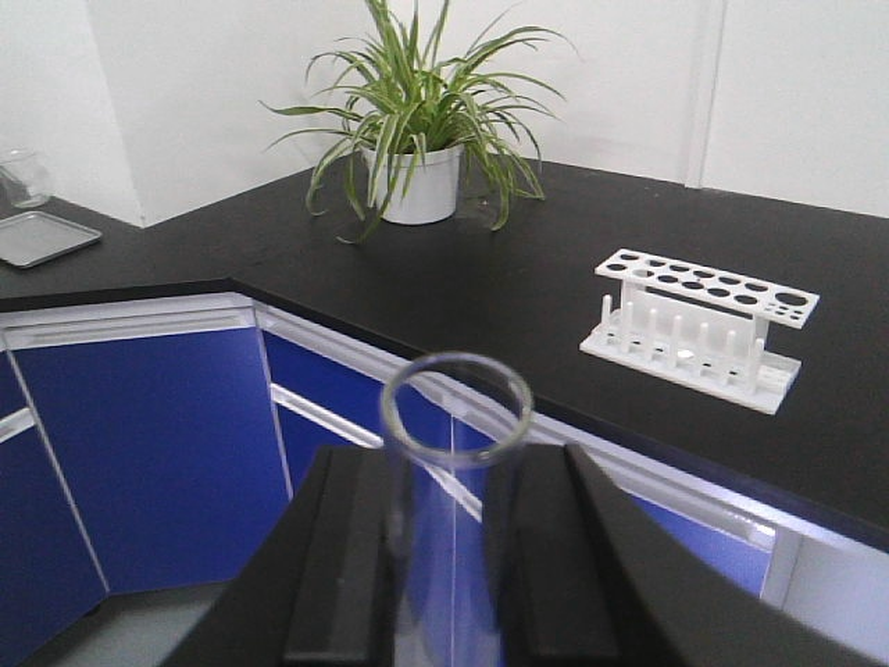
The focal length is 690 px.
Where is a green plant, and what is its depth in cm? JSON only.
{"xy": [414, 103], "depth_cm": 104.8}
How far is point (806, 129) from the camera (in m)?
1.137
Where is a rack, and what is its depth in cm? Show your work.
Position in the image: (689, 323)
Opposite edges: (680, 384), (711, 267)
Apparent span = √((711 − 680)² + (384 − 267)²) = 121 px
Actual span ≈ 13.5 cm
Depth = focal length × actual span ÷ apparent span = 690 × 13.5 ÷ 121 = 77.0 cm
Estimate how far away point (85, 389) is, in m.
1.115
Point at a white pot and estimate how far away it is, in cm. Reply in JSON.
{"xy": [431, 200], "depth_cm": 115.3}
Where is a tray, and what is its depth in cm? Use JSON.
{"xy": [35, 236], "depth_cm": 117.3}
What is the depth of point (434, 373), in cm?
9.7
